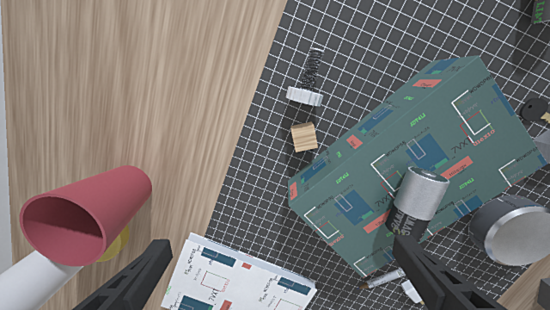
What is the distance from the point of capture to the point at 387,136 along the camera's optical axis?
21.2cm

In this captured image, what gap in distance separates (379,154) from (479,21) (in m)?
0.175

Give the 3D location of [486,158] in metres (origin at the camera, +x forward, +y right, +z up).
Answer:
(0.215, 0.198, -0.004)

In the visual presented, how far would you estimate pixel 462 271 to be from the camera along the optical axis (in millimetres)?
333

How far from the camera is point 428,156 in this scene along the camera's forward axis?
0.709ft

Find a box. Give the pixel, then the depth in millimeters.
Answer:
(423, 133), 210 millimeters

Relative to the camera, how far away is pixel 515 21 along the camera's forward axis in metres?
0.233

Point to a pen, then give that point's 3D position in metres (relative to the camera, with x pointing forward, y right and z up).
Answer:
[382,279], at (0.333, 0.156, -0.180)

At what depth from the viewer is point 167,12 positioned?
24.4 centimetres

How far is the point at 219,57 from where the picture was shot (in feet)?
0.841

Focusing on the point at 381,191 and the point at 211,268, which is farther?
the point at 211,268

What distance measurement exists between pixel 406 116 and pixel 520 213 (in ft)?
0.657

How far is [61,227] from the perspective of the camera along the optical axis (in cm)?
24.6

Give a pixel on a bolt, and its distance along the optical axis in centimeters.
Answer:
[308, 81], 23.6 centimeters

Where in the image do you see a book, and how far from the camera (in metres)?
(232, 281), 0.335 metres

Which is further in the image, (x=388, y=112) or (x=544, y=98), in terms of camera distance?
(x=544, y=98)

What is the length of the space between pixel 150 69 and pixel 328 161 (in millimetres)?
227

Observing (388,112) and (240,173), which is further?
(240,173)

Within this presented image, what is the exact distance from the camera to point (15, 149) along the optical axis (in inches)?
11.89

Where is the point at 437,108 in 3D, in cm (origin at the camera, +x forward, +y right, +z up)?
(20.2, 14.3, 4.0)

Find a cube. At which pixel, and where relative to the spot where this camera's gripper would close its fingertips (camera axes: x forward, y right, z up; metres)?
(304, 136), offset (0.142, 0.030, 0.065)

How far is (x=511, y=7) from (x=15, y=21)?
0.522 metres

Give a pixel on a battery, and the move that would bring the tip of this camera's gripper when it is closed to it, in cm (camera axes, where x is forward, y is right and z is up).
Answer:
(416, 202), offset (8.6, 11.9, 0.3)
